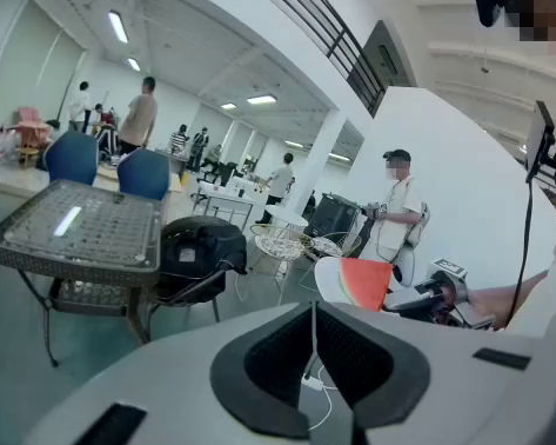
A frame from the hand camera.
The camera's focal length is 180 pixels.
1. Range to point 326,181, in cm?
521.0 centimetres
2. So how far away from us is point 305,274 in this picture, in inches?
81.0 inches
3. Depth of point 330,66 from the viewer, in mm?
1895 millimetres
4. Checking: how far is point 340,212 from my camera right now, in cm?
237.3 centimetres
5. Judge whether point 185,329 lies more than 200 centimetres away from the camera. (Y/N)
N
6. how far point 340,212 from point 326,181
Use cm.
310.5 centimetres
